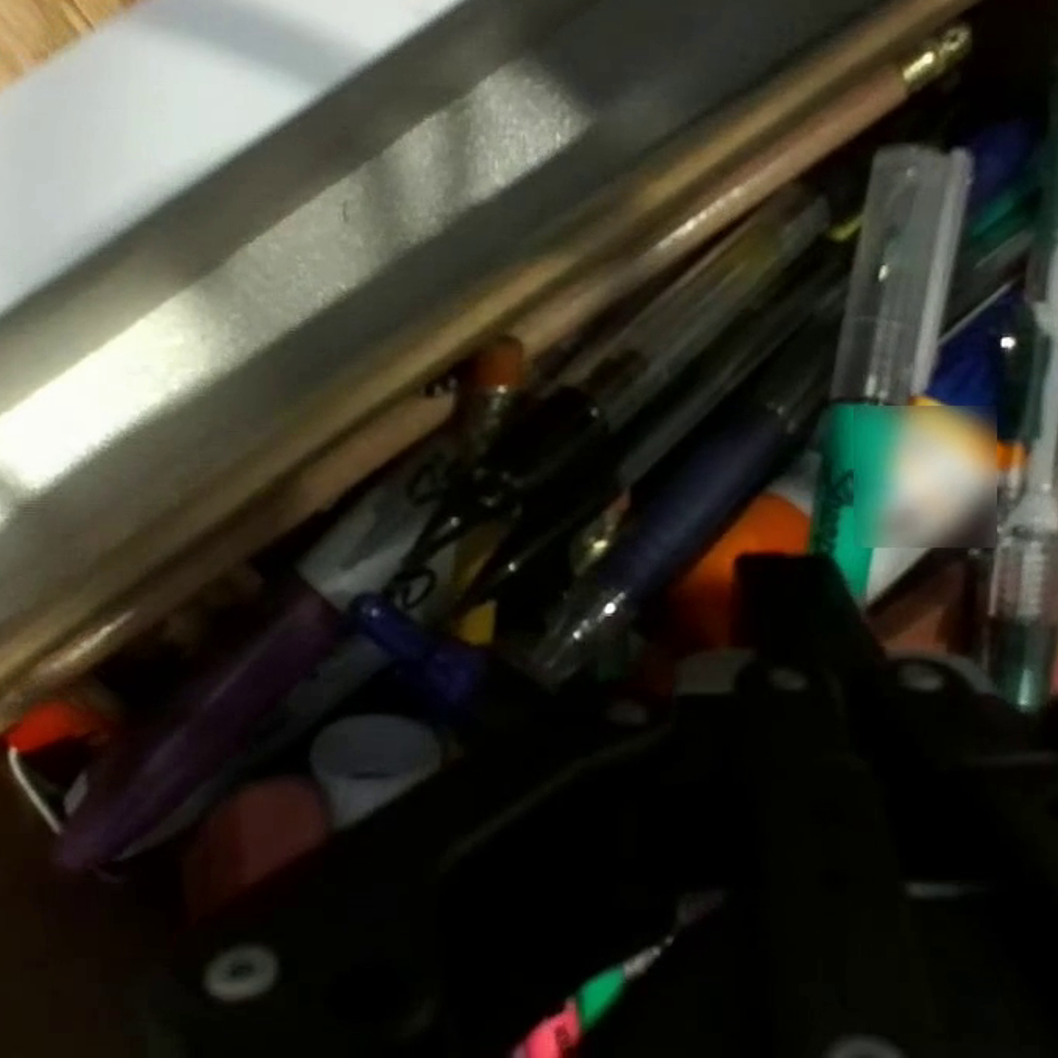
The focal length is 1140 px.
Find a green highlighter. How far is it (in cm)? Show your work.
Position in the image: (916, 202)
Endpoints: (836, 360), (928, 378)
Size in the image = √((928 - 836)² + (378 - 360)²) = 94 px
Real size ≈ 1.5 cm
Depth = focal length × real size / size in the image = 1140 × 1.5 / 94 = 18.2 cm
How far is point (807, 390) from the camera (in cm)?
18.5
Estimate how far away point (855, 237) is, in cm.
18.7
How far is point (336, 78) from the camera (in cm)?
11.5
